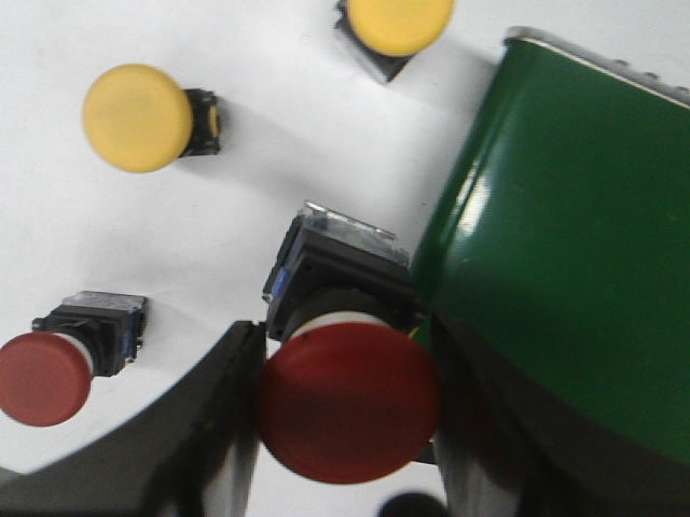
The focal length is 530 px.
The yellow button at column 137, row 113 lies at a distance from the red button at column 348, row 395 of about 13.8 cm.
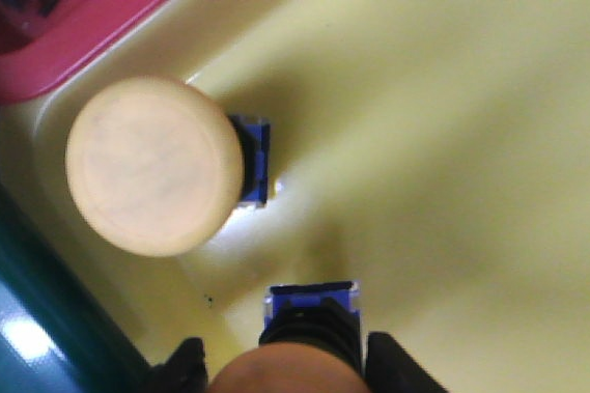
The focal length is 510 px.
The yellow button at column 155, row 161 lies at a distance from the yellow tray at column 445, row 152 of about 11.1 cm.
